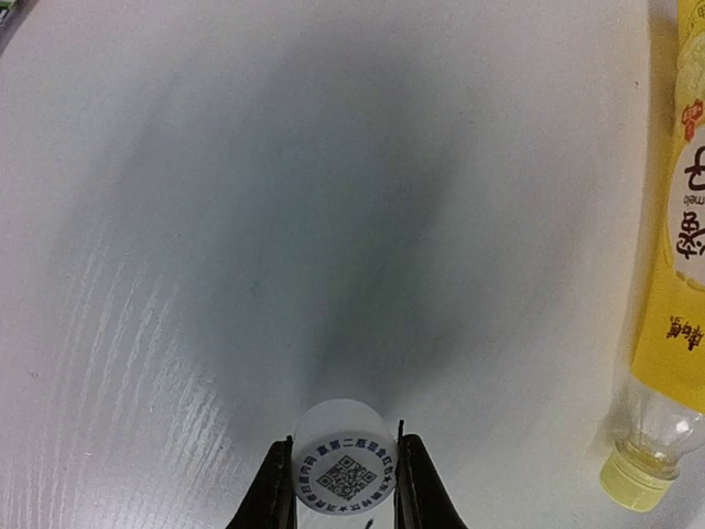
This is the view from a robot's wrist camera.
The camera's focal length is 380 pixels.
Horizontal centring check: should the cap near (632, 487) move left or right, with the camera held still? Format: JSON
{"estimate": "left"}
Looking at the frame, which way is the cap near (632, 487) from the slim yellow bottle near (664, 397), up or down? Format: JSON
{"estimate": "down"}
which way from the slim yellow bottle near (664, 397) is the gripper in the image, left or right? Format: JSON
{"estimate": "left"}
